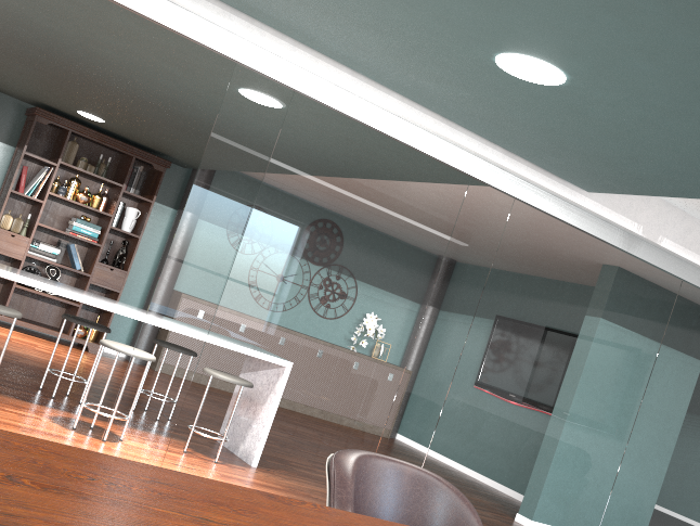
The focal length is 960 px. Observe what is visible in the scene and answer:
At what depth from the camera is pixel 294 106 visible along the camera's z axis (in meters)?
4.05

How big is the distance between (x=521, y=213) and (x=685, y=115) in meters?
1.56

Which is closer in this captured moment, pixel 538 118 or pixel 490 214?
pixel 538 118

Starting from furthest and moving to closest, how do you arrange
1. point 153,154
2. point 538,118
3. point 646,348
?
point 153,154 > point 646,348 > point 538,118

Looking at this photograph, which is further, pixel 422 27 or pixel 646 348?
pixel 646 348

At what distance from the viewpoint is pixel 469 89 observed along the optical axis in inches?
147

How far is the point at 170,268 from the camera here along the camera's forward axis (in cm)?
387

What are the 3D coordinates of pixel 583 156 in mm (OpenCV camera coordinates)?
(994, -451, 4107)

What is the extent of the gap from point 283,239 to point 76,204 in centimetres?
549

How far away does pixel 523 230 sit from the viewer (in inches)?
186

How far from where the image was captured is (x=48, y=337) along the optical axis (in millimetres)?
9186

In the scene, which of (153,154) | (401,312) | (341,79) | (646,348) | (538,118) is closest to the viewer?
(538,118)

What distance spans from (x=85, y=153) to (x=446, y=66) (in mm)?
6511

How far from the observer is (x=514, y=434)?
4822 mm

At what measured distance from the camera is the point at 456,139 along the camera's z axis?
436 centimetres

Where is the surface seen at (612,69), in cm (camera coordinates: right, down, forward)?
(81, -60, 300)

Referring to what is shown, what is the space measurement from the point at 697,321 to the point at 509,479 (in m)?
1.47

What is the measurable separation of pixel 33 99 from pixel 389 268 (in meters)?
5.46

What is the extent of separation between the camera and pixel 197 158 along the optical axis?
8.78 meters

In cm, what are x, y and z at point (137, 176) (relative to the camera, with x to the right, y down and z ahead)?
(-205, -83, 928)

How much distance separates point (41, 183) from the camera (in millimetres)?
8859

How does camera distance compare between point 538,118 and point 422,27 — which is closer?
point 422,27

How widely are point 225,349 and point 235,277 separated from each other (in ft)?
1.01
